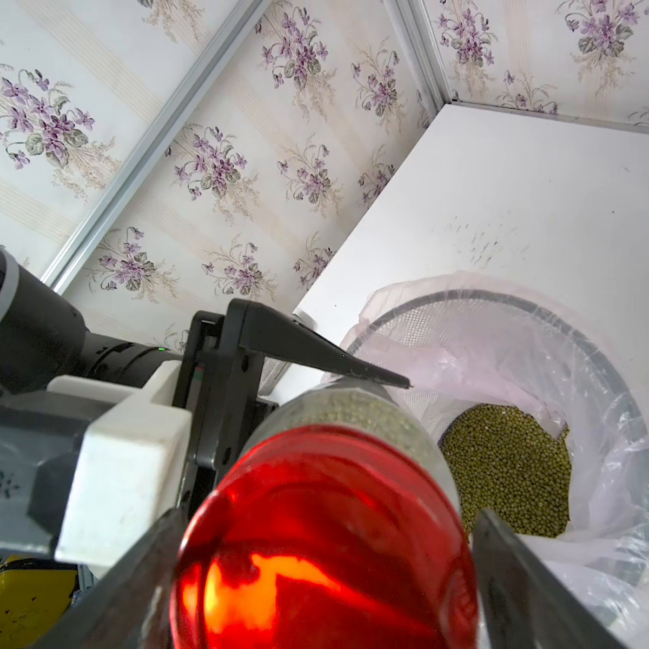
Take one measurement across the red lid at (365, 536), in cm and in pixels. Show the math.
Actual span ≈ 6.1 cm
Edges: (185, 536), (465, 536)
Apparent span = 465 − 185 = 280 px
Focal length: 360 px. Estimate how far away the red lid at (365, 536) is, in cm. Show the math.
Distance = focal length × actual span ÷ apparent span = 360 × 6.1 ÷ 280 = 7.8 cm
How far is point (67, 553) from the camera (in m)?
0.082
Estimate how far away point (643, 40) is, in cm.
48.5
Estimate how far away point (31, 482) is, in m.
0.082
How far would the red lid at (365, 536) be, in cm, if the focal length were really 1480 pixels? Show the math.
Distance = focal length × actual span ÷ apparent span = 1480 × 6.1 ÷ 280 = 32.2 cm
